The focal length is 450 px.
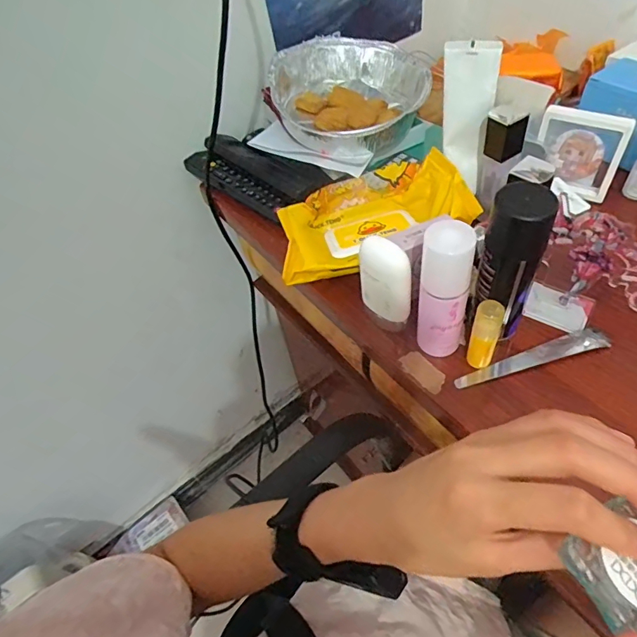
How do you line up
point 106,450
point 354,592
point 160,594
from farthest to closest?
point 106,450, point 354,592, point 160,594

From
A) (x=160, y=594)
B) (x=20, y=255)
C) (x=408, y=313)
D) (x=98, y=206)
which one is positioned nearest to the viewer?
(x=160, y=594)

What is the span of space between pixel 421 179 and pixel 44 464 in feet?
2.785

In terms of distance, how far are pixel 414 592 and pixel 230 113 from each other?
58.6cm

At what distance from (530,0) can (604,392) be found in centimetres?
66.9

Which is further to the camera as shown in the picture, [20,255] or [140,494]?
[140,494]

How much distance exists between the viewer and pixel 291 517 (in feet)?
0.969

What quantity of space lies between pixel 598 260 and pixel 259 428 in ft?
3.009

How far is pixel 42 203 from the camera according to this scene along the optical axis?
18.32 inches

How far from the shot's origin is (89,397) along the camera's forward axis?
2.805 feet

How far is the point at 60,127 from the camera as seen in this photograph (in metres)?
0.401

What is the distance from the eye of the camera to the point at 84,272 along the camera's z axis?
2.110ft

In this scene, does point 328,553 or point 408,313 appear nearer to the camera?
point 328,553

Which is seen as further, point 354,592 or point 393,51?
point 393,51

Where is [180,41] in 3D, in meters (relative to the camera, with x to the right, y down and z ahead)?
(-0.170, -0.349, 0.575)

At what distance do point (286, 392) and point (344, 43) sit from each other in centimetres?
77.1

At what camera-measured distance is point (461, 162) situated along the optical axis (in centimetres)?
46.4

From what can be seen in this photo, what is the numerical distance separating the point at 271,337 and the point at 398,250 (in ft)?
2.174

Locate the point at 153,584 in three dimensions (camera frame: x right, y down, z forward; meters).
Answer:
(-0.112, 0.181, 0.325)

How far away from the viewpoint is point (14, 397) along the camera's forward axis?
0.759 m

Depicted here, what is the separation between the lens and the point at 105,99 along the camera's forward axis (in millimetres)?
462

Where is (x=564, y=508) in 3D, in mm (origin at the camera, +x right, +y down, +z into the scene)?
(95, 73, 168)

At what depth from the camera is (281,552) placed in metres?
0.296
